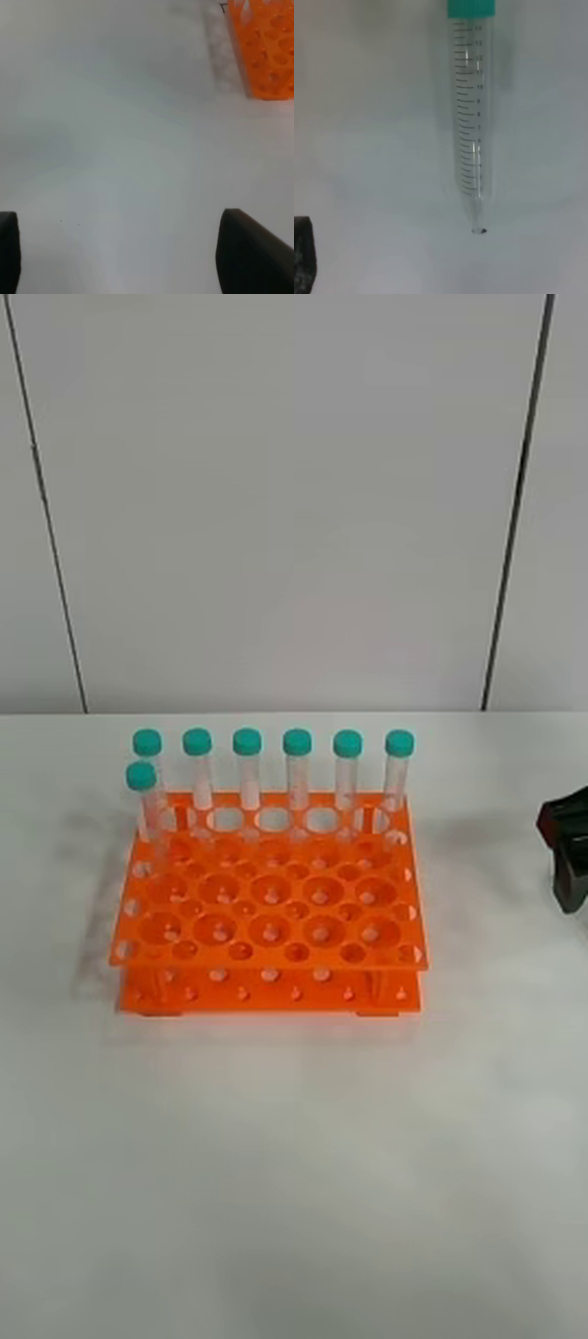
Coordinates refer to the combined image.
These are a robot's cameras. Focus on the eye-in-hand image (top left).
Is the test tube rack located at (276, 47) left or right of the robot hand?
right

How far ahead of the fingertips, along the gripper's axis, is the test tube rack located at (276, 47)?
about 33.2 centimeters

